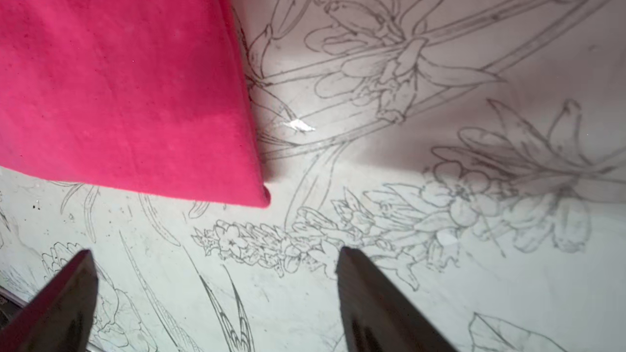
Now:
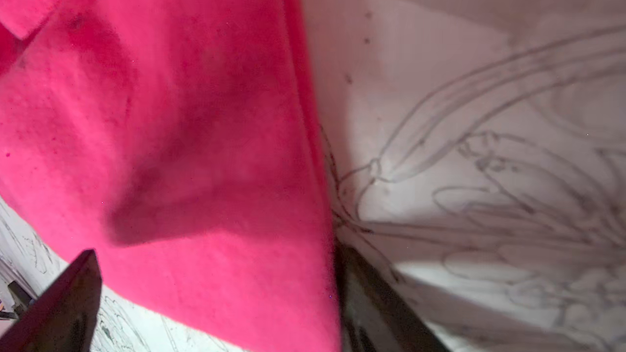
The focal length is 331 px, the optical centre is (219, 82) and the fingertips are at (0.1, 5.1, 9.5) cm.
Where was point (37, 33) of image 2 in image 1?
out of view
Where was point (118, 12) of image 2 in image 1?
out of view
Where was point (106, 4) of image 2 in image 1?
out of view
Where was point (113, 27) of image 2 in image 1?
out of view
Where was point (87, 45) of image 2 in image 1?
out of view
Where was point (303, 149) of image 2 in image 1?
[216, 5]
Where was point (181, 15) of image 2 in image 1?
out of view
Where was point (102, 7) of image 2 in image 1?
out of view
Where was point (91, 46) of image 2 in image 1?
out of view
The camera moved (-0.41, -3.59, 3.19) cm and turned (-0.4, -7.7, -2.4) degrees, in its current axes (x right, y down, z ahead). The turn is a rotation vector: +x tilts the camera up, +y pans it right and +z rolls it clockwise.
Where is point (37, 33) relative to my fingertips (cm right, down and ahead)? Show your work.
In image 1: out of view, so can't triangulate
Depth by eye ≈ 11.5 cm
Right of the camera = (x − centre x) × depth / focal length = (37 − 219) × 11.5 / 331 = -6.3 cm
Down from the camera = (y − centre y) × depth / focal length = (33 − 82) × 11.5 / 331 = -1.7 cm
From the fingertips = (right, down, depth) − fingertips = (-6.3, -1.7, 11.5) − (0.1, 5.1, 9.5) = (-6.4, -6.8, 2.0) cm
Would the fingertips close on that exact spot? no
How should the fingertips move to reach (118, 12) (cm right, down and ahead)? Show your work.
In image 1: out of view, so can't triangulate
Depth by eye ≈ 8.9 cm
Right of the camera ≈ -2.7 cm
Down from the camera ≈ -1.7 cm
From the fingertips = (right, down, depth) − fingertips = (-2.7, -1.7, 8.9) − (0.1, 5.1, 9.5) = (-2.8, -6.8, -0.6) cm
Would the fingertips close on that exact spot? no
